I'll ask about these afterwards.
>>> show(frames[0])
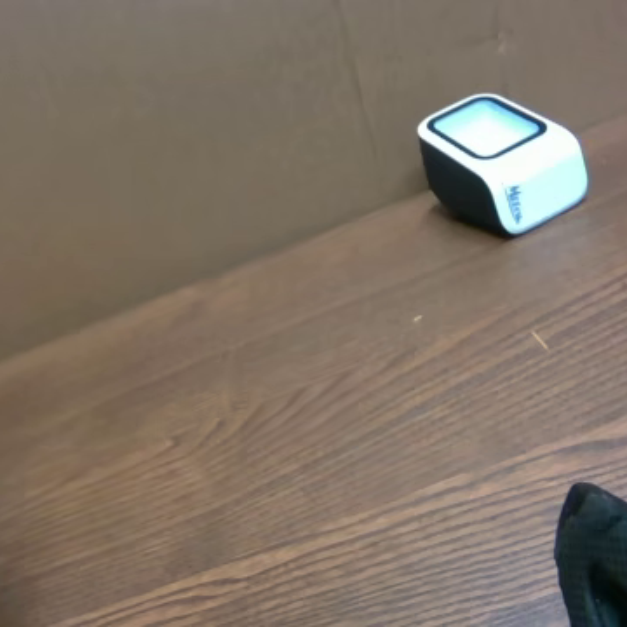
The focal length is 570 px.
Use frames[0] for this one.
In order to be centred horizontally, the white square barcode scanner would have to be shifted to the left.
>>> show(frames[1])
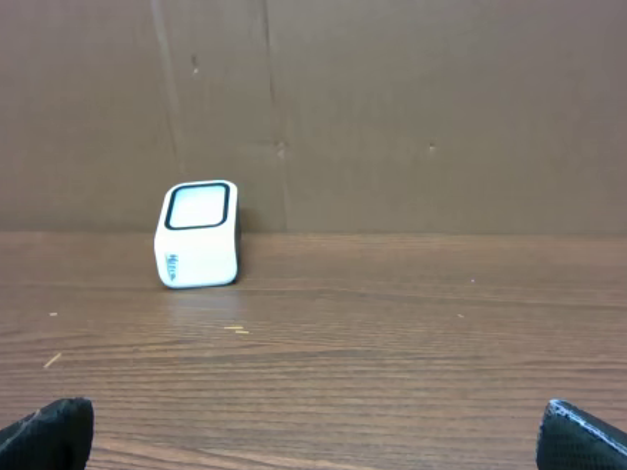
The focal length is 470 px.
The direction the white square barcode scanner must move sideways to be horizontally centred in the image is right.
